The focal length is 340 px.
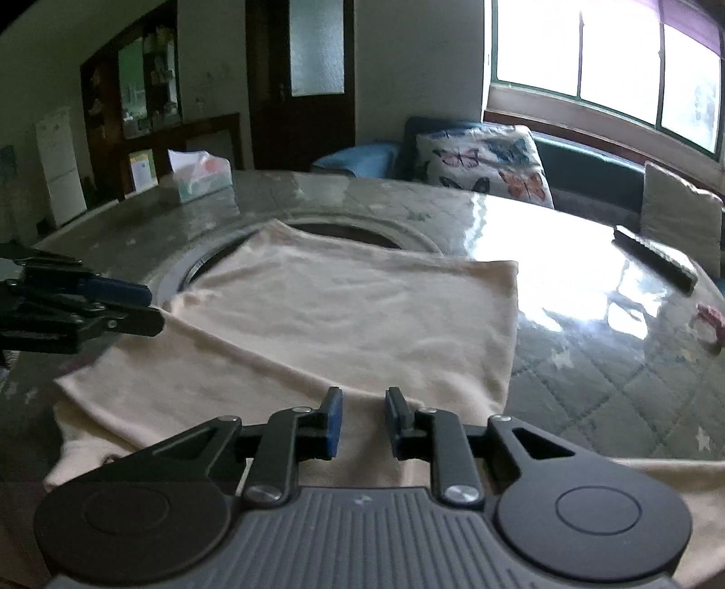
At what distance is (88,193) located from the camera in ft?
10.333

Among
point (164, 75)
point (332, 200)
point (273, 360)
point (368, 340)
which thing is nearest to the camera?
point (273, 360)

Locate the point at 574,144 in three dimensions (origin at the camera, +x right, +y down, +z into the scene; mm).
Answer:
(1236, -989, 1489)

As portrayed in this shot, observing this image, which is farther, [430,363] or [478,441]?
[430,363]

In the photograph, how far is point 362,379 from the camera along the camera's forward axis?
0.204 metres

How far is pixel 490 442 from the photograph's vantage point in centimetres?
8.2

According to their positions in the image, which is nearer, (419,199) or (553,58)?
(419,199)

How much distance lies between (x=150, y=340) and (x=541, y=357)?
0.291 m

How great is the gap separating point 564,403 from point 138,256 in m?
0.481

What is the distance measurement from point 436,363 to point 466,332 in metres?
0.041

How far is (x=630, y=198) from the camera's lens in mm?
1299

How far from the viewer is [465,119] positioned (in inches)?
64.32

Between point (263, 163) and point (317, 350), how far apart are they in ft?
8.516

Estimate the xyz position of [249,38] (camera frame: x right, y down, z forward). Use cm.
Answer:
(-81.6, -201.9, 173.8)

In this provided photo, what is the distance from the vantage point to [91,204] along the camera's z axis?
3.223 metres

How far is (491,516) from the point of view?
0.050 m

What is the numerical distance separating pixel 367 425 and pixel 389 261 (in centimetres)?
20.8

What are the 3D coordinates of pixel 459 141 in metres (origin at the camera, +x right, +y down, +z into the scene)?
(0.469, -0.830, 1.417)

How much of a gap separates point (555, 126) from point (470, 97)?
64.7 cm

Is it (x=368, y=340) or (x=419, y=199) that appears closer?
(x=368, y=340)

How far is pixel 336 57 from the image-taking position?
1.980m

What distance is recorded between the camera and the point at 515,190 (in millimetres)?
1315

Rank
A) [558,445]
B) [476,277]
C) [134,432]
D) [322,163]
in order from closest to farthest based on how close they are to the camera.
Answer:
[558,445]
[134,432]
[476,277]
[322,163]
